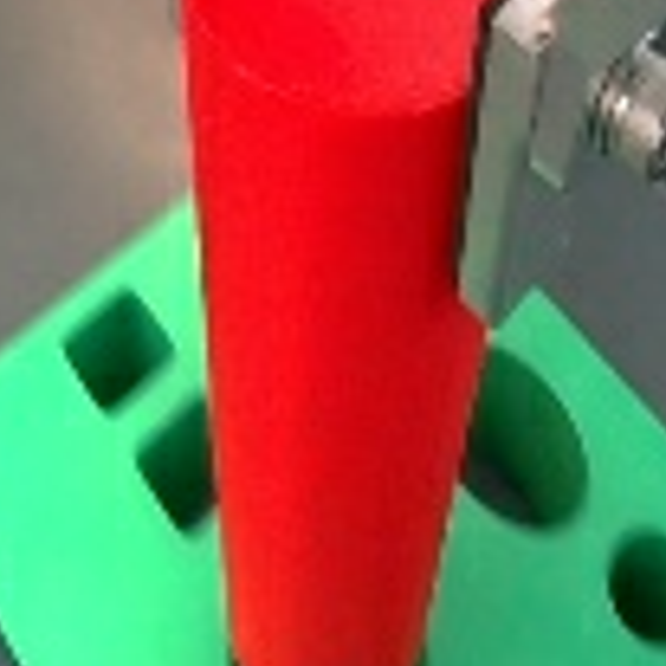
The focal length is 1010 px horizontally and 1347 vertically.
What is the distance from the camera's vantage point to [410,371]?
0.156 m

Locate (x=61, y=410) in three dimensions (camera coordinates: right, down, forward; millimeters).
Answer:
(-80, 17, 297)

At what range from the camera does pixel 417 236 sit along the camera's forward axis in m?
0.137

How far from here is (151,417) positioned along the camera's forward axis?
296mm

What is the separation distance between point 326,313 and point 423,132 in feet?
0.093

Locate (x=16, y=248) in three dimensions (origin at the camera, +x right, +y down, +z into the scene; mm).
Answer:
(-122, -24, 385)

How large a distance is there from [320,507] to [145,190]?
24.2 centimetres

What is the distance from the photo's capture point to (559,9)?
0.113 m

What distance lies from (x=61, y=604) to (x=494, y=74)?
19.5cm

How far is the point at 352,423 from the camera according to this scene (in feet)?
0.527

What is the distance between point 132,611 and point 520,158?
18.3 cm

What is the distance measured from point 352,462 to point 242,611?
0.211ft

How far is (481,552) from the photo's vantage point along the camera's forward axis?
0.925 ft

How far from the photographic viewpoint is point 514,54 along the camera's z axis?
114 mm

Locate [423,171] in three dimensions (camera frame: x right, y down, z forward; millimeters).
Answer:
(11, -15, 129)

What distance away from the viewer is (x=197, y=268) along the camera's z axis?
1.052ft

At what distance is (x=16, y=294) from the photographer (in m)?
0.376
